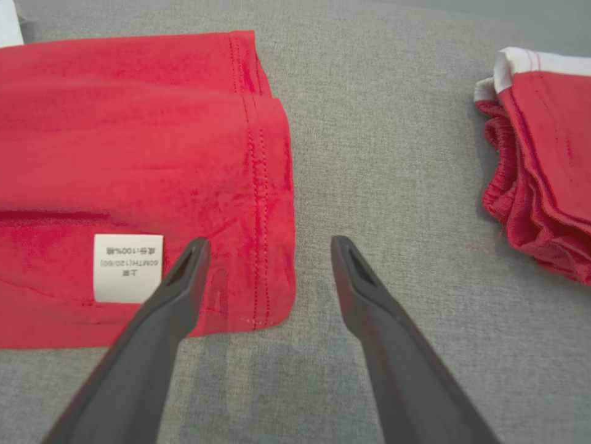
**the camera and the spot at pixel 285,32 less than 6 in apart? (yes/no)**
no

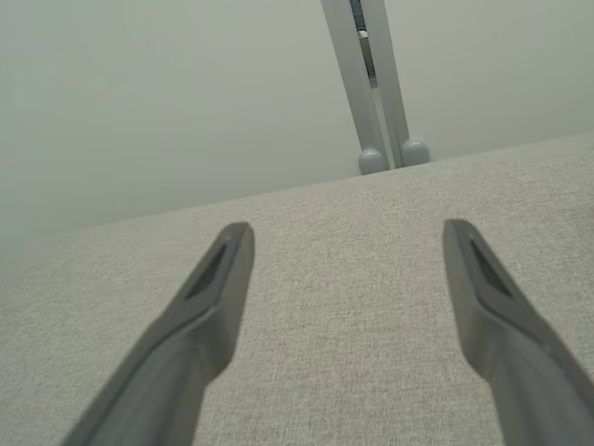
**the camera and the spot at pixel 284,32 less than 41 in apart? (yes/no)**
yes

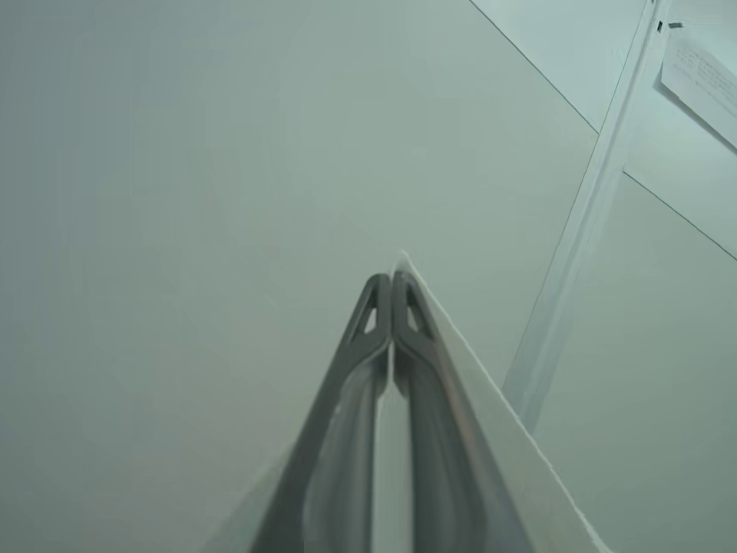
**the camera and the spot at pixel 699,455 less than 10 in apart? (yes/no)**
no

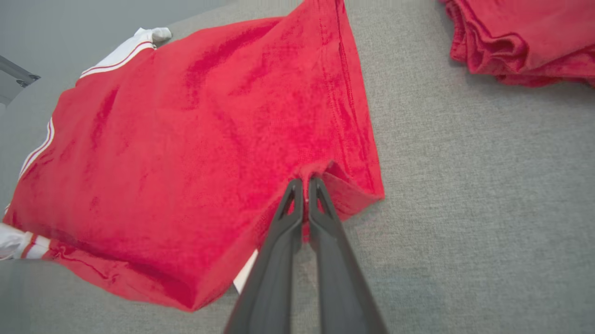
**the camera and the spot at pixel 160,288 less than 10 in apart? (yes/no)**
yes

